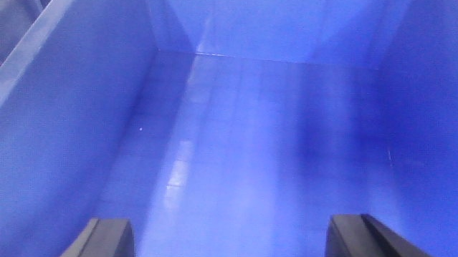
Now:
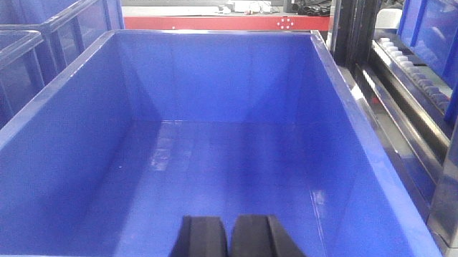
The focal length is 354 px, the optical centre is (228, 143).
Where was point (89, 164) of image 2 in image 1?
[96, 141]
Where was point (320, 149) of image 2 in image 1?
[432, 149]
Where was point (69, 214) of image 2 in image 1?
[71, 221]
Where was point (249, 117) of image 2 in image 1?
[314, 57]
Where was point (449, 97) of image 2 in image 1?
out of view
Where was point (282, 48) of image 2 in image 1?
out of view
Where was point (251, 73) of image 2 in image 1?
out of view
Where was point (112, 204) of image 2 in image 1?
[129, 192]
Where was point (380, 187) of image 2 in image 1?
out of view
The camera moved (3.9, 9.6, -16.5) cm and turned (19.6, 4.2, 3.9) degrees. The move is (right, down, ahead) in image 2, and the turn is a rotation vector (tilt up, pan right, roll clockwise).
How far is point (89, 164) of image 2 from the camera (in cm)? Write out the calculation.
In image 1: (96, 141)
Lens distortion: small
With the camera's turn undone = (96, 141) rotated by (-19.6, -4.2, -3.9) degrees = (60, 280)
Parallax in y = 280 - 164 = 116 px
Pixels from centre = 280 - 143 = 137 px
Depth = (focal length · move down - pixels from centre · move ahead) / parallax = (354 · 9.6 - 137 · (-16.5)) / 116 = (3398.4 - (-2260.5)) / 116 = 5658.9 / 116 = 48.8 cm
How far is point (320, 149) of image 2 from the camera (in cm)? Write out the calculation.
In image 1: (432, 149)
Lens distortion: small
With the camera's turn undone = (432, 149) rotated by (-19.6, -4.2, -3.9) degrees = (414, 259)
Parallax in y = 259 - 149 = 110 px
Pixels from centre = 259 - 143 = 116 px
Depth = (focal length · move down - pixels from centre · move ahead) / parallax = (354 · 9.6 - 116 · (-16.5)) / 110 = (3398.4 - (-1914)) / 110 = 5312.4 / 110 = 48.3 cm
